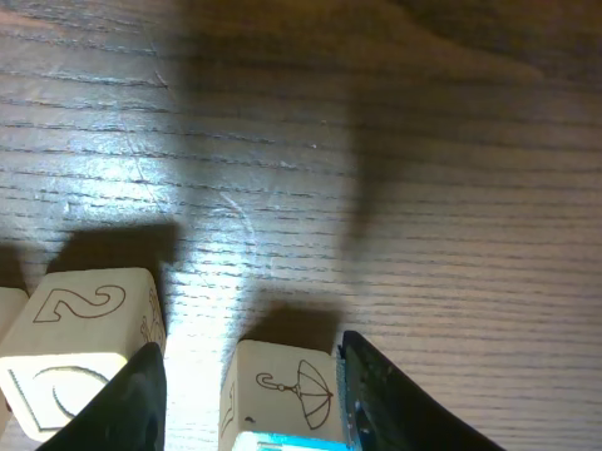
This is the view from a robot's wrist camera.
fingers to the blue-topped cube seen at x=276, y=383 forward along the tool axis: 0.4in
